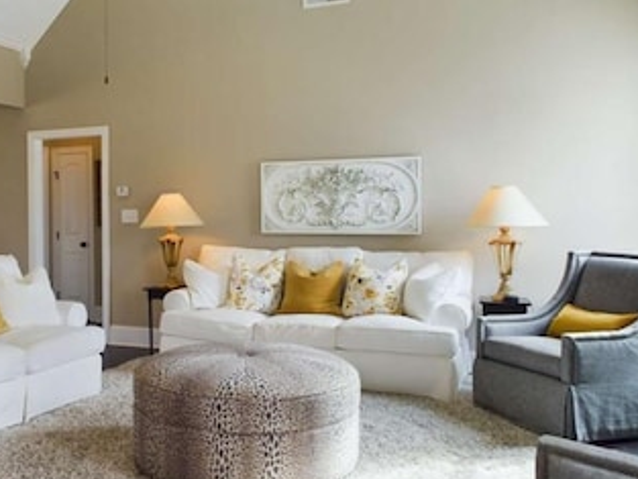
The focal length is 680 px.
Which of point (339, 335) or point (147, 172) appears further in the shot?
point (147, 172)

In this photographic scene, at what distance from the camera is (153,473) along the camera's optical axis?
9.33 ft

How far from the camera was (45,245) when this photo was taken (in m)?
6.83

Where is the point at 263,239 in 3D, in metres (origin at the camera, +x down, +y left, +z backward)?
(0.00, 0.48, -5.73)

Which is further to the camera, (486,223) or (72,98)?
(72,98)

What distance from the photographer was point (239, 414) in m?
2.71

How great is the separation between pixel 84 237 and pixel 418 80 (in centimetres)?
403

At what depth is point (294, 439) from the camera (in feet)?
9.12

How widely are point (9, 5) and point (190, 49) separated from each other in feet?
5.59

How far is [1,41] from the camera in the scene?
593 centimetres

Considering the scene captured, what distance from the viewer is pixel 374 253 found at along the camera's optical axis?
524 cm

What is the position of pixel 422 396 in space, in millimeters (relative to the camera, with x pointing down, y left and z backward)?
(958, -605, -4417)

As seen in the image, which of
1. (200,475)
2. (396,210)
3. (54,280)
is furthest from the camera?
(54,280)

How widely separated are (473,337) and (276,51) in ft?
8.86

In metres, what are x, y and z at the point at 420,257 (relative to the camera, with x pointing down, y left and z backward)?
(0.13, -0.70, -5.12)

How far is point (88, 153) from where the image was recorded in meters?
7.19

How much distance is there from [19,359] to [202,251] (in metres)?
2.21

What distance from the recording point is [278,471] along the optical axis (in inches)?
109

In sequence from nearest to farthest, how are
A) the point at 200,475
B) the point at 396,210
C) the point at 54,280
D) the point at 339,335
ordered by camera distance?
the point at 200,475, the point at 339,335, the point at 396,210, the point at 54,280

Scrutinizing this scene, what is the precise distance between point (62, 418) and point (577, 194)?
377cm

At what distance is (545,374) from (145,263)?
3537 millimetres

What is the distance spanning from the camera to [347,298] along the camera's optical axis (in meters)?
4.87
